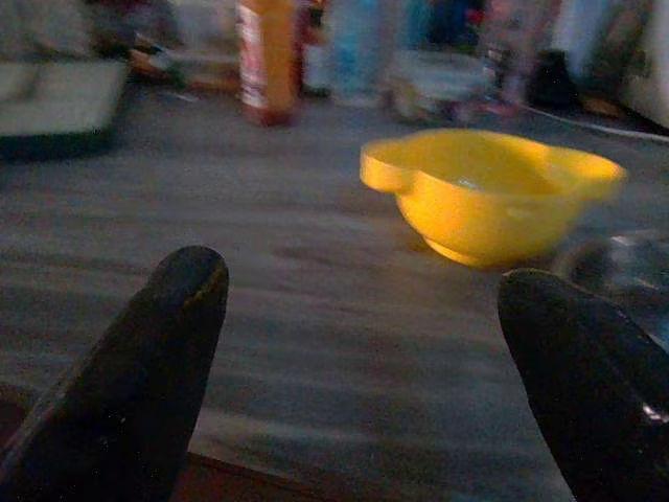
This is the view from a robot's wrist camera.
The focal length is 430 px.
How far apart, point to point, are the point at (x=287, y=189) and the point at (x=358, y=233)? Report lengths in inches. About 2.9in
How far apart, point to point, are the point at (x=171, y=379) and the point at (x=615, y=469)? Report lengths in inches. About 2.7in
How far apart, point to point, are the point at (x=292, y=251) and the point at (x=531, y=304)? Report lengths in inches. About 6.3in
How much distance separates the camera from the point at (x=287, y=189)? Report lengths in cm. About 29.6cm
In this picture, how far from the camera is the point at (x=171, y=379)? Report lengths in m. About 0.066m
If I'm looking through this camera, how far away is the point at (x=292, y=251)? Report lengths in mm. About 232mm
